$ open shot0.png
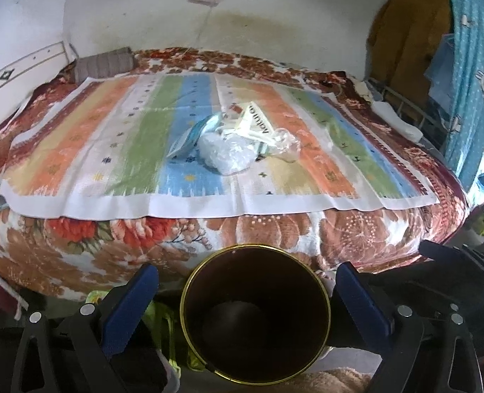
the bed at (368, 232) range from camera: 42.9 centimeters.
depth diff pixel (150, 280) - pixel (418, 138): -73.9 centimeters.
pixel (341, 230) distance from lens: 41.8 centimeters.
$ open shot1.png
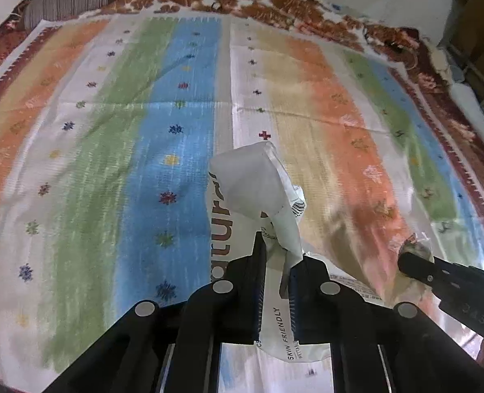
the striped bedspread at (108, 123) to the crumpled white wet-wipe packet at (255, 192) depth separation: 22.9 centimeters.
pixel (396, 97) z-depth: 59.9 centimeters.
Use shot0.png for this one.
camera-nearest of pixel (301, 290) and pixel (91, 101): Pixel (301, 290).
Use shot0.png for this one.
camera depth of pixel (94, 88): 73.0 centimeters.
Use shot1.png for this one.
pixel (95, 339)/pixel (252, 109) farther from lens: Pixel (252, 109).
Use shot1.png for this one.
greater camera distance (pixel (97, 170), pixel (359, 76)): Pixel (359, 76).
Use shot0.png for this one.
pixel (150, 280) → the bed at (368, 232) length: 46.9 centimeters.
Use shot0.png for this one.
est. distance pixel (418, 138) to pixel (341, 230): 91.0 centimeters.
